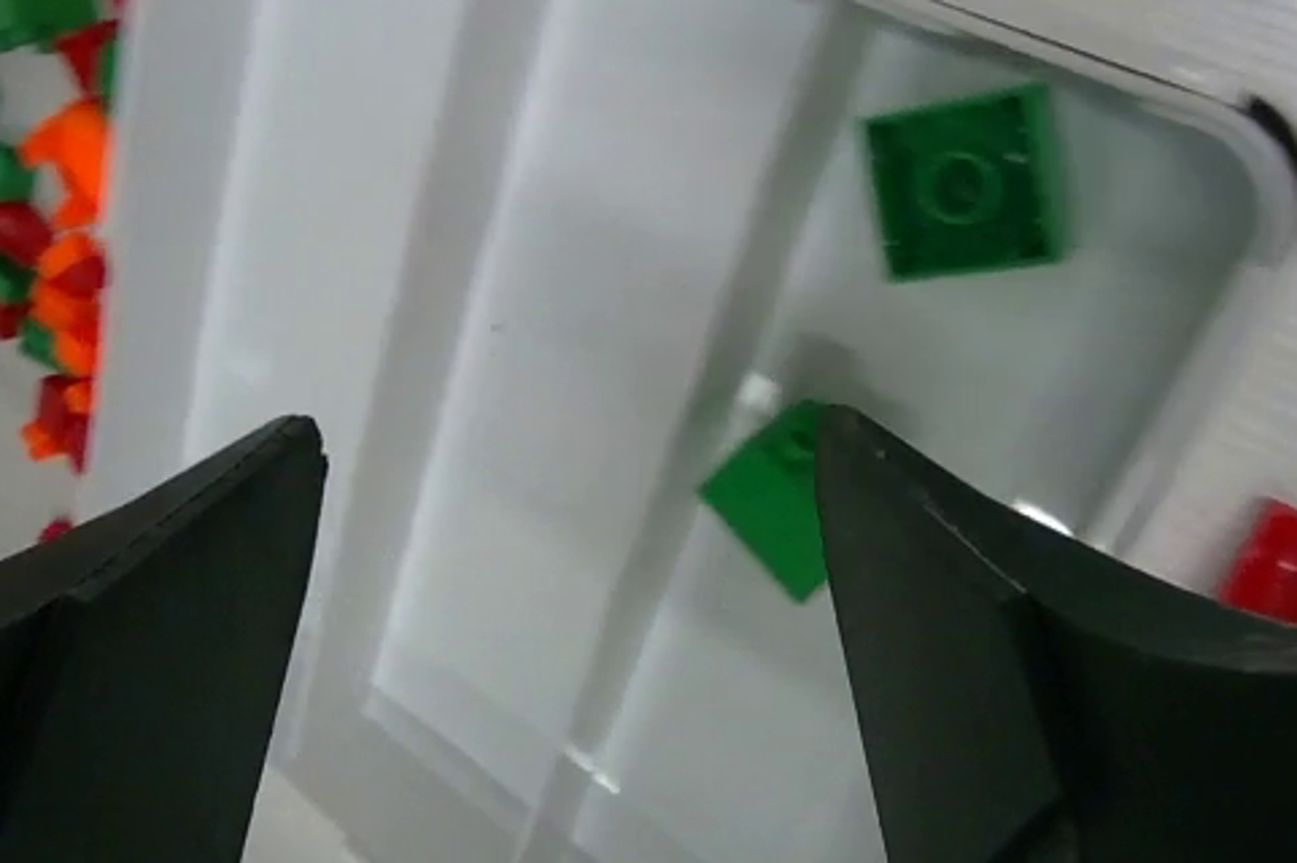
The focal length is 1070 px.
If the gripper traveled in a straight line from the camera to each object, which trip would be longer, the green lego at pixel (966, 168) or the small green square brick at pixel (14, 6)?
the small green square brick
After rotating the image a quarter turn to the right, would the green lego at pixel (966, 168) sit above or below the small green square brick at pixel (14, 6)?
below
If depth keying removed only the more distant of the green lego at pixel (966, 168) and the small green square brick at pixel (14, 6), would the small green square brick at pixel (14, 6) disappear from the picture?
yes
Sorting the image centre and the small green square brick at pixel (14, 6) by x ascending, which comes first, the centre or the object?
the object
